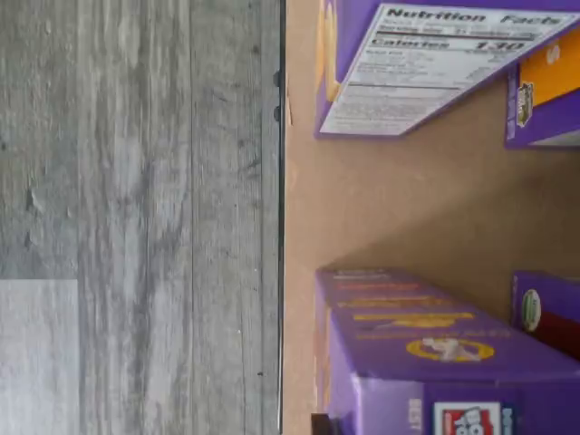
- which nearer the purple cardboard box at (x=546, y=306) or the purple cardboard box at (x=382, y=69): the purple cardboard box at (x=382, y=69)
